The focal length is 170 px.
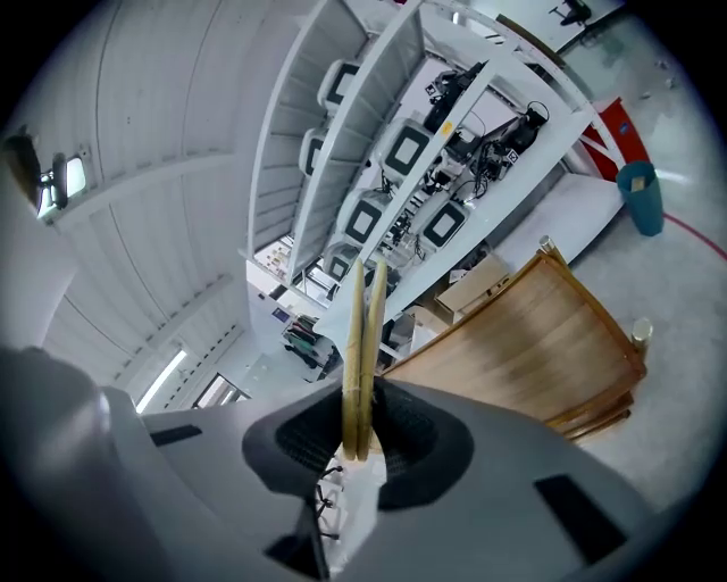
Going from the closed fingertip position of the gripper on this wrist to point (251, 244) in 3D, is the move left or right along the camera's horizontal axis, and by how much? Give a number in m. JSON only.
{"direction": "left", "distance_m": 0.886}

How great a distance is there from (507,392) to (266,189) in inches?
59.96

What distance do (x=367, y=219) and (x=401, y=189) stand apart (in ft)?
0.938

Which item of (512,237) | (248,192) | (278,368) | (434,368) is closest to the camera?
(434,368)

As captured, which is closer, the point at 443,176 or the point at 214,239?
the point at 214,239

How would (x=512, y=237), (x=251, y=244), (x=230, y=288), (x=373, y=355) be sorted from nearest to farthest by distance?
(x=373, y=355)
(x=512, y=237)
(x=251, y=244)
(x=230, y=288)

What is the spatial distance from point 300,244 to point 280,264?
0.347 meters

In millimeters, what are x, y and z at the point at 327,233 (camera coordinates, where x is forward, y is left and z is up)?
(1582, 329, 604)

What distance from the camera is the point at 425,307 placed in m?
1.125

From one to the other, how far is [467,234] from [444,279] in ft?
1.169

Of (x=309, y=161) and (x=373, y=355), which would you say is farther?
(x=309, y=161)

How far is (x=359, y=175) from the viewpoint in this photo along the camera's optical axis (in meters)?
1.199

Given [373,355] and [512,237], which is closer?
[373,355]

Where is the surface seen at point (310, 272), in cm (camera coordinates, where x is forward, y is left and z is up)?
(605.6, 185.9, 87.2)

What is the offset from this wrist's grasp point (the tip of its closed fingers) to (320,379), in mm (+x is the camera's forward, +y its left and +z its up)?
(3759, 983, -1953)

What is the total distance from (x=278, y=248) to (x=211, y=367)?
12.266 ft

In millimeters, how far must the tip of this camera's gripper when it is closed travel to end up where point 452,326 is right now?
404

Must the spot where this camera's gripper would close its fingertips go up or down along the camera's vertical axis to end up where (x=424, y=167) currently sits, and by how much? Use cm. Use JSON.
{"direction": "up", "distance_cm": 58.5}

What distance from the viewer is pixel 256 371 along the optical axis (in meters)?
3.058

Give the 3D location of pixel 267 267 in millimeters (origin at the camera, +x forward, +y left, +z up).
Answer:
(1345, 803, 243)

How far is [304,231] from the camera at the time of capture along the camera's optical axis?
1.015 m

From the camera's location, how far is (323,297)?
5814 mm

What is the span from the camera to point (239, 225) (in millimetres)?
1986

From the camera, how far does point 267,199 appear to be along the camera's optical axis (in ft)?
3.600

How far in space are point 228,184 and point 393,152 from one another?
191.7cm

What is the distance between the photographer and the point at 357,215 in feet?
3.023

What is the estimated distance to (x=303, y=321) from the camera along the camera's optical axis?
4.223 meters
